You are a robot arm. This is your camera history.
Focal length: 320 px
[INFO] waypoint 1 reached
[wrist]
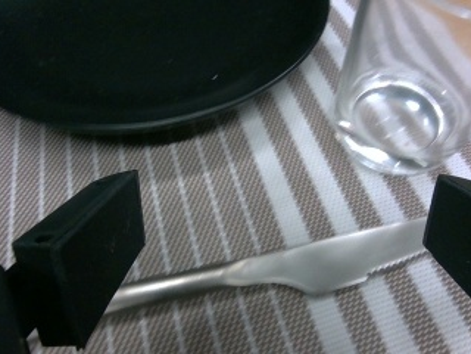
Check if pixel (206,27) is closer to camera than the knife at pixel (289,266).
no

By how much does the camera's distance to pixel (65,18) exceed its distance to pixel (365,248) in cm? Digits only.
7.7

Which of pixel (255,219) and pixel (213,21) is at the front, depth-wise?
pixel (255,219)

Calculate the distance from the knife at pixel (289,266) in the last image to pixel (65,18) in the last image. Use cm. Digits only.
20.4

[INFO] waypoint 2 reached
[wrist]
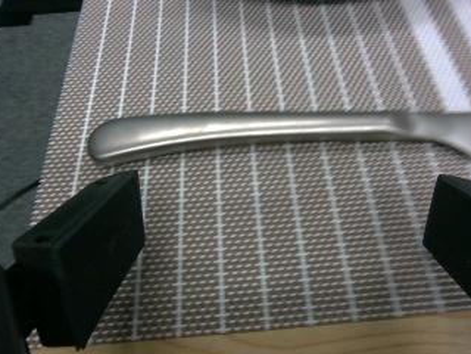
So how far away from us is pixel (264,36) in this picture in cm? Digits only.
14.4

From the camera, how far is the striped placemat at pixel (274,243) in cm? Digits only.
10.4

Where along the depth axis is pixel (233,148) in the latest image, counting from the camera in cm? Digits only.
12.0

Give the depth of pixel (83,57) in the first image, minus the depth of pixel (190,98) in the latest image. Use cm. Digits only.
6.0

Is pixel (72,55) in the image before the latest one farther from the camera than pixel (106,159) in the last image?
yes

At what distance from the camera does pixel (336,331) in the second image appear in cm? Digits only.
9.1

